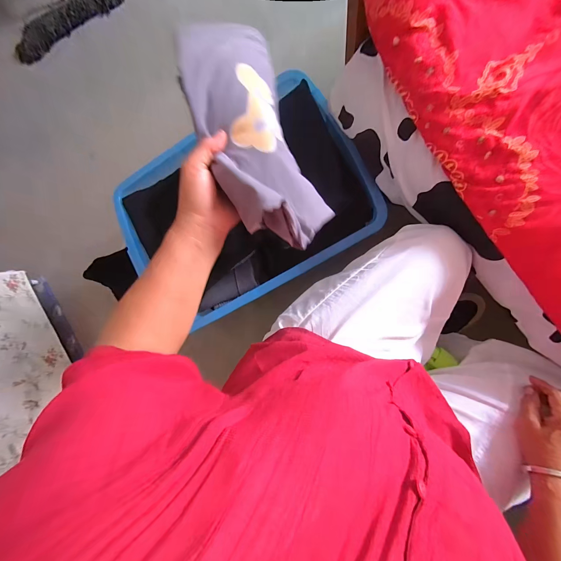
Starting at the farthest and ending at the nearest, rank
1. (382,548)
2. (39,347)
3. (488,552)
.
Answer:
(39,347) > (488,552) > (382,548)

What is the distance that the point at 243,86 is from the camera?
28.8 cm

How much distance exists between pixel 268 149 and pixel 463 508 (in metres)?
0.383

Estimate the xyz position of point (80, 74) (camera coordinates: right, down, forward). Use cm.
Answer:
(-90.1, -93.3, 117.6)

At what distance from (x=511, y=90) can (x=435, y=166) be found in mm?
116

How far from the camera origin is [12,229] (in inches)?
43.14

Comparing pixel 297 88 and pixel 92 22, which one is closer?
pixel 297 88

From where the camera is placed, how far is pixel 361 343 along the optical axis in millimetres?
407

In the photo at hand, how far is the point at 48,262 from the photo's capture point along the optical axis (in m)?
1.154

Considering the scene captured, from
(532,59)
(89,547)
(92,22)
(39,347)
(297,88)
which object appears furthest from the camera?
(92,22)

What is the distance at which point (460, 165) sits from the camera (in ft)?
1.208

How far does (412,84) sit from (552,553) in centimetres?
60.8

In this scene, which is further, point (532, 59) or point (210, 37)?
point (532, 59)

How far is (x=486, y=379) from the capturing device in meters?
0.432

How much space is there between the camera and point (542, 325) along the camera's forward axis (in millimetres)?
392

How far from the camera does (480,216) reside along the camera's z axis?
36.8cm

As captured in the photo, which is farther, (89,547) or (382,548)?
(382,548)

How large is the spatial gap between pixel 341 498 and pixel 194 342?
0.867 metres

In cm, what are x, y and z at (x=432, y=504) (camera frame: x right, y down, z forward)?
(11.5, 16.9, 18.4)

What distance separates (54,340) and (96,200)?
655mm

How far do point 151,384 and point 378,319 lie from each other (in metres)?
0.329

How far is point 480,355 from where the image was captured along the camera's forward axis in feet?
1.550

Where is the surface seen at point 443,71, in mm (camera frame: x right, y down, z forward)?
(228, -290, 345)
